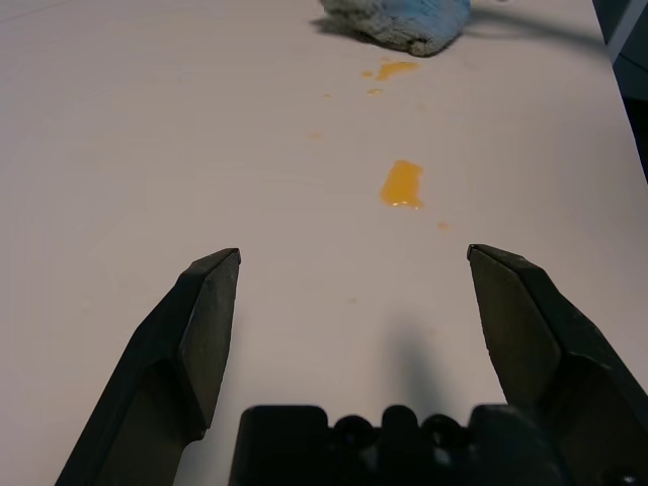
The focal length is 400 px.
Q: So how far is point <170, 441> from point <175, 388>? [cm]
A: 1.1
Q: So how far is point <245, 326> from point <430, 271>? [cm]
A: 9.2
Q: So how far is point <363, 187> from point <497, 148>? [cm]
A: 11.3
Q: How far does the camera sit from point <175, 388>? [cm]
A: 8.0
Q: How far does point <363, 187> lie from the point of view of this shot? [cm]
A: 24.1
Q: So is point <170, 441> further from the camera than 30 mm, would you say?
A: Yep.
